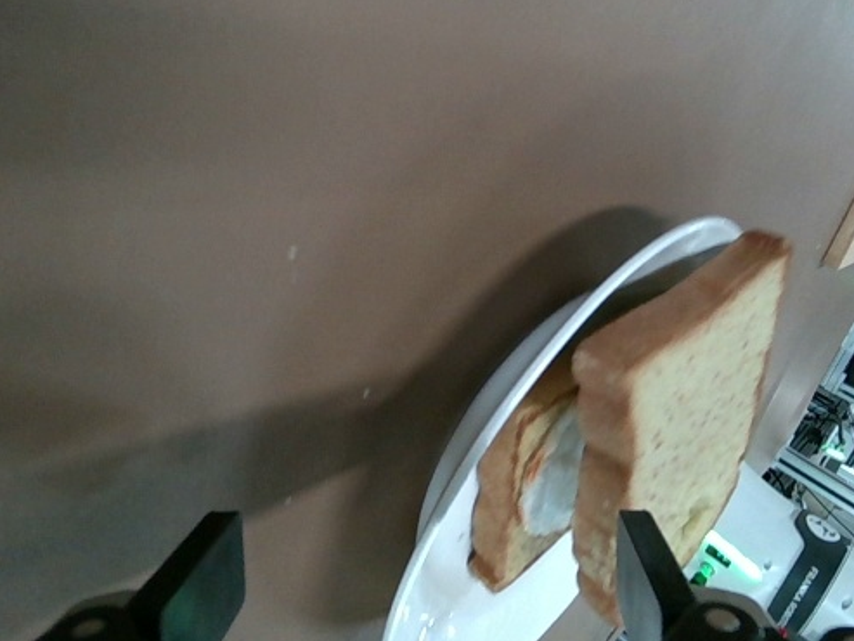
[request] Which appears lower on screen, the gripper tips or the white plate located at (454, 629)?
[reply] the white plate located at (454, 629)
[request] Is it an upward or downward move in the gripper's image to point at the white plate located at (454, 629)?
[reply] down
